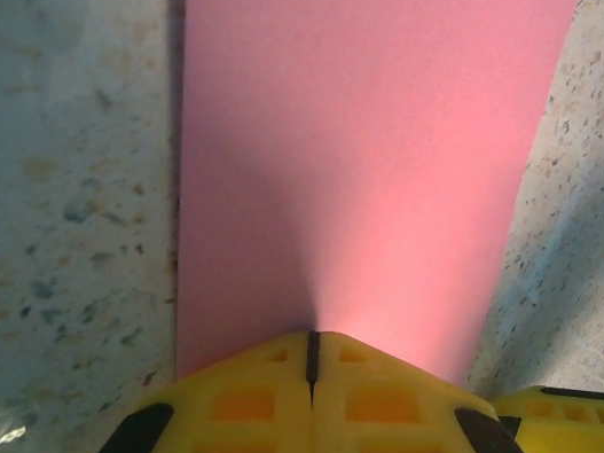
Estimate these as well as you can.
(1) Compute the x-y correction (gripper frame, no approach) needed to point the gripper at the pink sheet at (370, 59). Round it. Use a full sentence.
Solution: To line the gripper up with the pink sheet at (370, 59) in its own frame, it should move 0.01m to the right and 0.06m up.
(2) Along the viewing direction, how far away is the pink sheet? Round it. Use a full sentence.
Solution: Judging by eye, the pink sheet is 0.07m from the camera.
